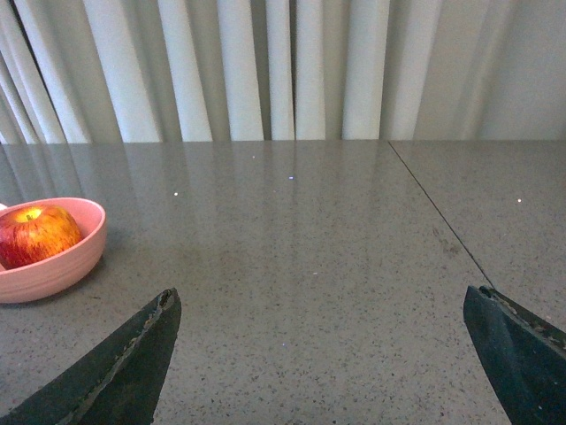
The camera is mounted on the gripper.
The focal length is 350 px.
The depth gap between the bowl at (53,266) and the farther point (275,107) is 38.8cm.
The depth gap between point (290,261) and the farther point (183,28) is 23.1cm.
The depth gap between point (418,399) and the farther point (9,137) is 50.8cm.
The depth gap between point (441,367) and the farther point (176,50) is 36.5cm.
